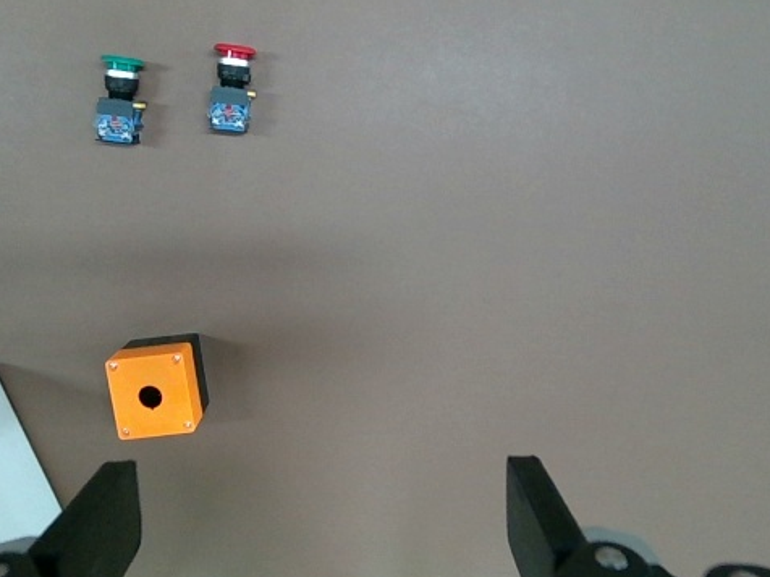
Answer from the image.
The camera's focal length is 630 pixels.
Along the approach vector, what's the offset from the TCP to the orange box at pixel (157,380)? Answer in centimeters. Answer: 39.6 cm
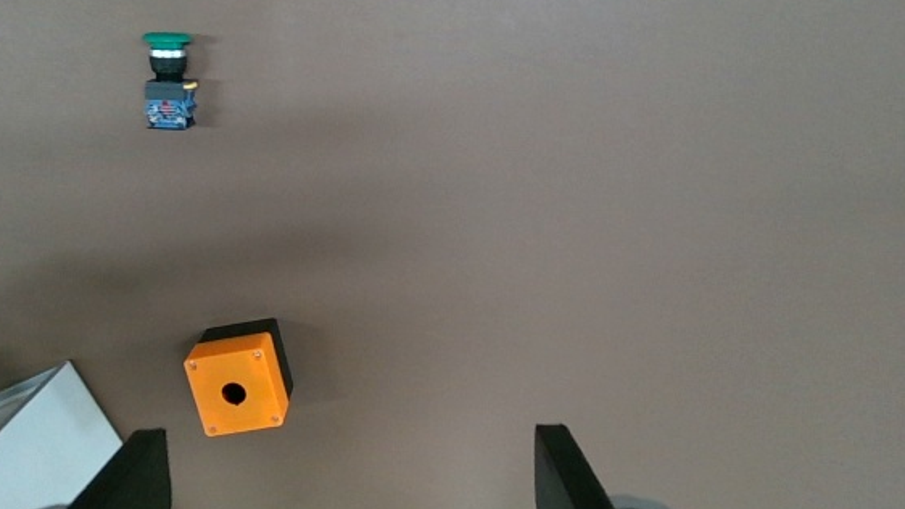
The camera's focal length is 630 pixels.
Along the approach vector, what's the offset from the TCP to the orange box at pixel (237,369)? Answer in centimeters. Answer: 36.6 cm
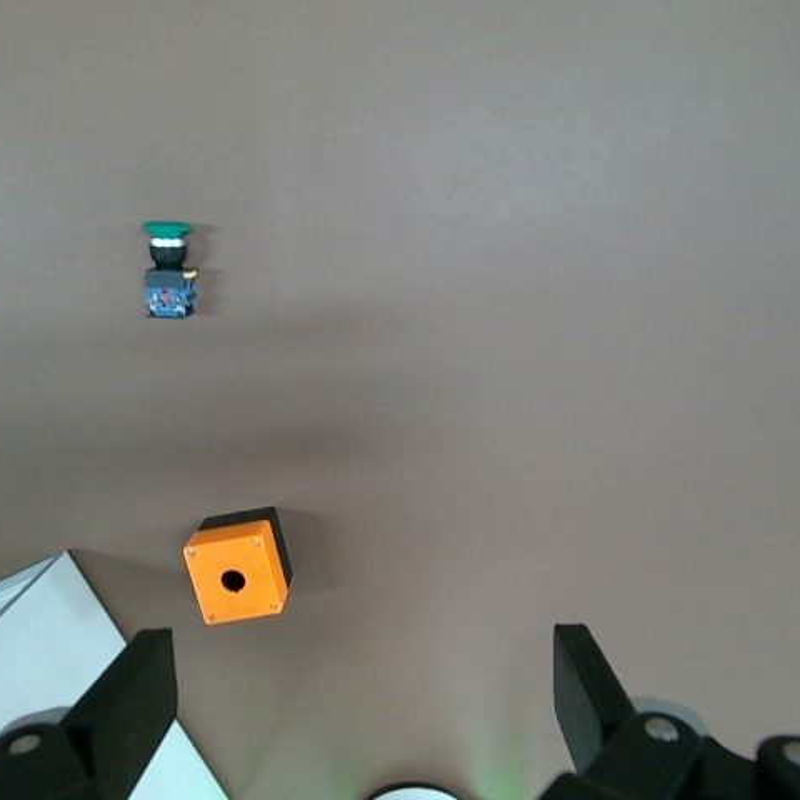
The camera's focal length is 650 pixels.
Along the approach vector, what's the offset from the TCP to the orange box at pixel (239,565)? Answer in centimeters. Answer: 38.8 cm
